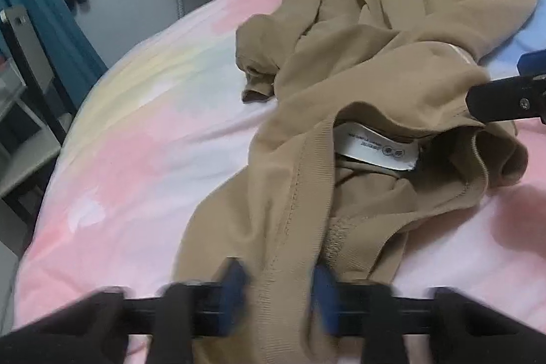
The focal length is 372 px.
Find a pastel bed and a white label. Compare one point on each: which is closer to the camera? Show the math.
Pastel bed: pixel (155, 149), depth ≈ 34.9 cm
White label: pixel (377, 149), depth ≈ 16.3 cm
Compare the depths: 16.3 < 34.9
Closer: white label
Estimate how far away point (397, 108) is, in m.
0.171
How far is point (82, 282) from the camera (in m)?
0.261
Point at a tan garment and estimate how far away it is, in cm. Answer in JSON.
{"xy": [380, 69], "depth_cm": 20.0}
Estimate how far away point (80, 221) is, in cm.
32.1
